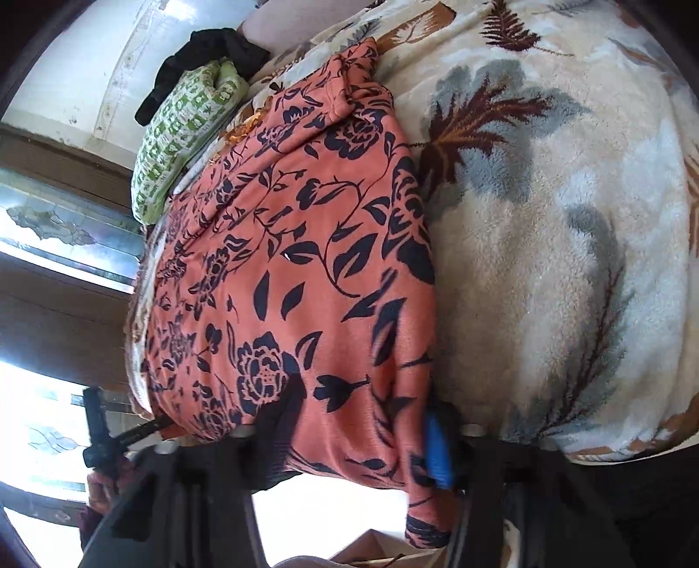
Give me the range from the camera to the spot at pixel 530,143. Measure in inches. I'd estimate 3.9in.
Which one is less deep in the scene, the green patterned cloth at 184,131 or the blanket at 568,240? Closer: the blanket
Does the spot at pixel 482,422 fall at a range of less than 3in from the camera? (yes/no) no
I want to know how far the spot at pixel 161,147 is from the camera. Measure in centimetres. I'd say 45.1cm.
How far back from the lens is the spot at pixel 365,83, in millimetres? Approximately 172mm.
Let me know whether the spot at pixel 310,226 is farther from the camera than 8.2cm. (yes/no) yes
